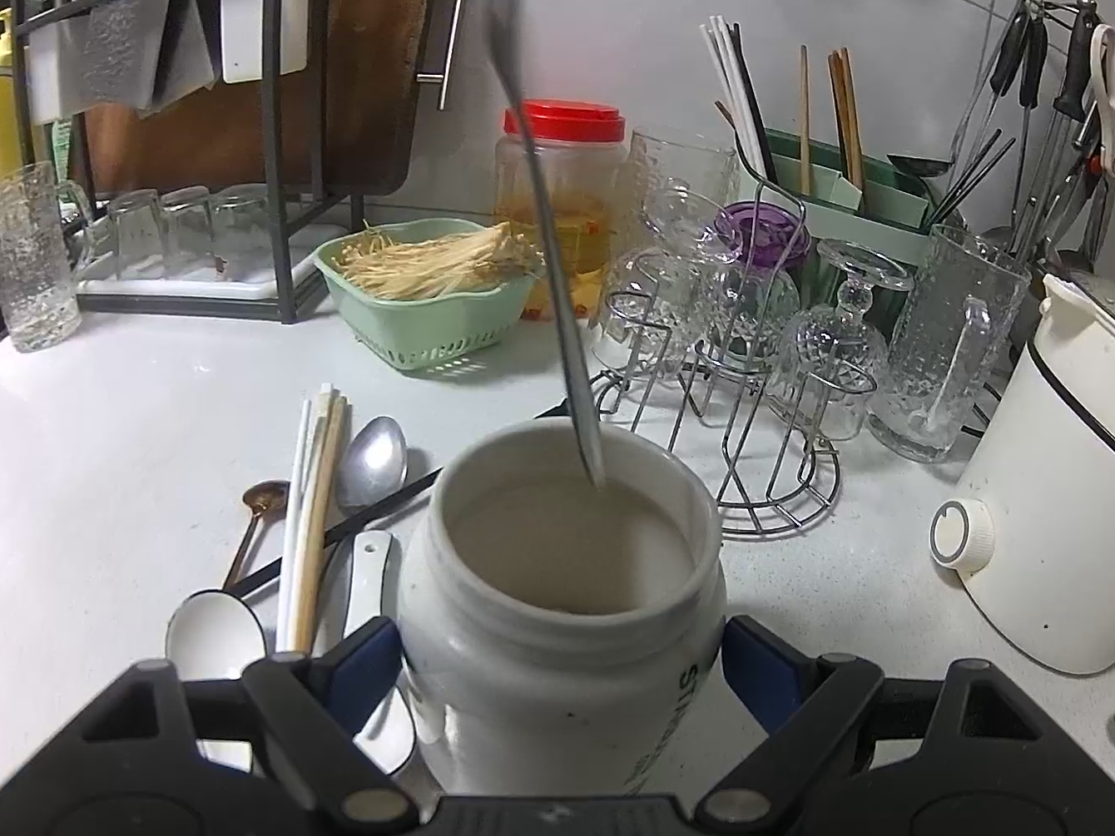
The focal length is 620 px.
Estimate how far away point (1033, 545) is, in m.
0.243
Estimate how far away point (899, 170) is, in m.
0.408
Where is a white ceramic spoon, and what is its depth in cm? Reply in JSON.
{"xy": [216, 628], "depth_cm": 22.1}
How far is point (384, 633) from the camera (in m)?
0.123
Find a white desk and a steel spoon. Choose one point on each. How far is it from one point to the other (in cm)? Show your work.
White desk: at (91, 482), depth ≈ 28.7 cm
Steel spoon: at (372, 472), depth ≈ 29.4 cm
Offset across the image ≈ 18.2 cm
Depth offset = 29.4 − 28.7 = 0.7 cm
Total distance = √(offset across the image² + depth offset²) = √(18.2² + 0.7²) = 18.2 cm
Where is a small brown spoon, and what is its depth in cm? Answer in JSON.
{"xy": [263, 497], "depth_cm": 29.3}
